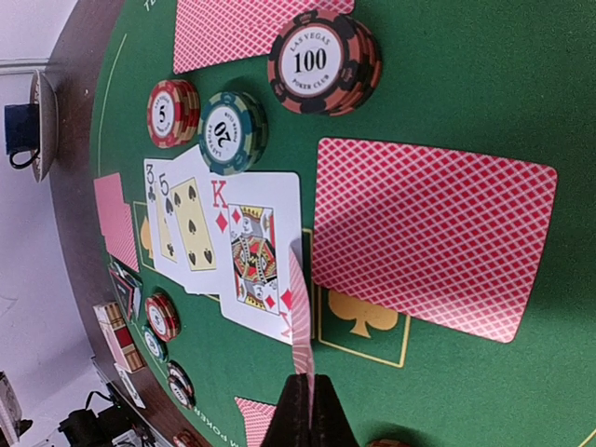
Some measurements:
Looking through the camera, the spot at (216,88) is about 15.1 cm away.
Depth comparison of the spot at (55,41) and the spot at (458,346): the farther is the spot at (55,41).
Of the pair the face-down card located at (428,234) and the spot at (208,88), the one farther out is the spot at (208,88).
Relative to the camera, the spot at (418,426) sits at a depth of 12.0 cm.
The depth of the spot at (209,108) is 14.2 cm.
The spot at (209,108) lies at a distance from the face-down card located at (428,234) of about 11.3 cm.
